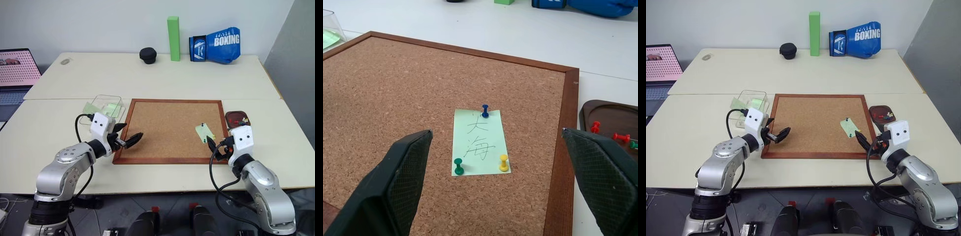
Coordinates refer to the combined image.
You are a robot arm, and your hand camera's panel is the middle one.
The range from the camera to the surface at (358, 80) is 0.25 metres.
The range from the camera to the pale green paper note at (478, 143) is 0.18 metres.
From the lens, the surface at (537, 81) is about 0.25 metres away.
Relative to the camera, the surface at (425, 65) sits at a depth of 0.28 metres.
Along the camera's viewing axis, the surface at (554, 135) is 0.19 metres out.
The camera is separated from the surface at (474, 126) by 0.20 metres.
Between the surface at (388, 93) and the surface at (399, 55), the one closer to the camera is the surface at (388, 93).
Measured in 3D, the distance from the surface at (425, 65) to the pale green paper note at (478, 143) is 0.16 metres.
